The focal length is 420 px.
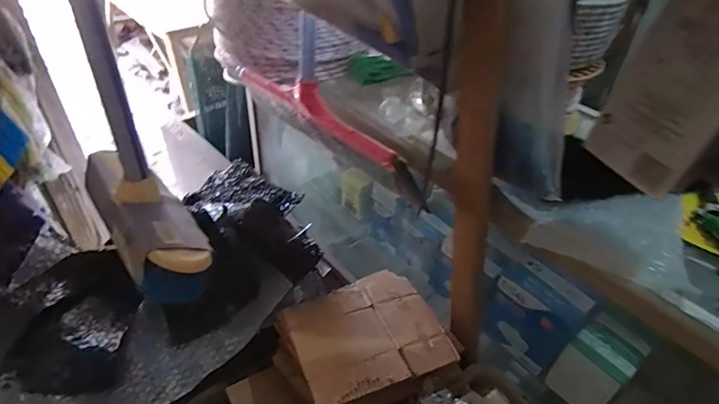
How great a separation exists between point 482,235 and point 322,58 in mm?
416

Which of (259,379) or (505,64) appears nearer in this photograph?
(505,64)

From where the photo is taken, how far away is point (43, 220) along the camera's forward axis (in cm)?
63.0

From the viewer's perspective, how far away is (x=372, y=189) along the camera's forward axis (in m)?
0.738

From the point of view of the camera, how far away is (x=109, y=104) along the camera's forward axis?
35.1cm

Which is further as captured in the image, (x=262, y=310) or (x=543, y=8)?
(x=262, y=310)

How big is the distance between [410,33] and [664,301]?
1.226 feet

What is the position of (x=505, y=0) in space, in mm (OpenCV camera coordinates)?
(136, -186, 391)

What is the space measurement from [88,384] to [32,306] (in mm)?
129

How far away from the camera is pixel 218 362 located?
0.563 meters

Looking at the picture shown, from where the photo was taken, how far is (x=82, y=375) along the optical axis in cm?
50.4

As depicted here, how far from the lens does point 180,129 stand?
4.245 feet

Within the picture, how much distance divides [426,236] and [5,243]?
23.56 inches

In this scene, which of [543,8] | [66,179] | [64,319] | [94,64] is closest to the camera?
[94,64]

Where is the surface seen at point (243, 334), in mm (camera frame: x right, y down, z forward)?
(-159, 182, 583)

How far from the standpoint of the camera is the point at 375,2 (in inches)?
17.54

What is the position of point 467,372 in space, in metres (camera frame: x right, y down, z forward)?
(0.158, 0.249, 0.617)

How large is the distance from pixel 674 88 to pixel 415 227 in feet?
1.311

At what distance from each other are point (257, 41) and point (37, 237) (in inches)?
17.68

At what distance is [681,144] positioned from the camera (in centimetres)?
32.5

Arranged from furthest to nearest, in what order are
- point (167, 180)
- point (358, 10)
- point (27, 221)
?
point (167, 180) > point (27, 221) > point (358, 10)

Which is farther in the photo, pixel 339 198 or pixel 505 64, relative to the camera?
pixel 339 198

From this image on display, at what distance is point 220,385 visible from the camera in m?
0.637
